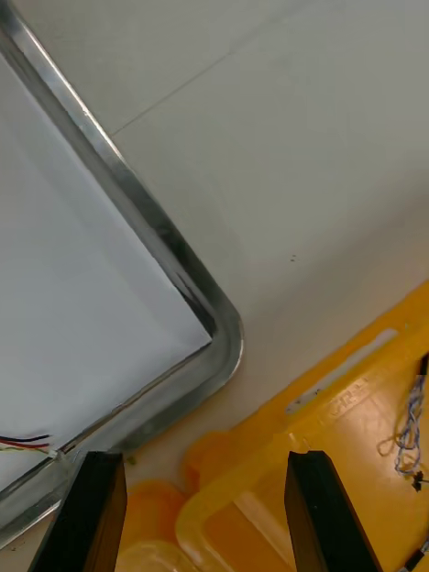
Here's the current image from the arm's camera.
[request] The spot at 313,300 vs the spot at 310,413: how much deeper into the scene is the first? [inches]
[reply] approximately 2.4 inches
[request] What's the camera's distance to the spot at 161,346? [inches]
[reply] approximately 10.0 inches
[request] How much distance lies between the spot at 388,246 and the spot at 161,346, point to point? [inches]
[reply] approximately 7.1 inches
[request] how far away is the spot at 310,413 from the spot at 47,352
[inches]
[reply] approximately 6.9 inches
[request] which is deeper the spot at 47,352 or the spot at 379,419
[reply] the spot at 379,419
[request] Is the spot at 388,246 out past 4 inches from the camera? Yes or no?
[reply] yes
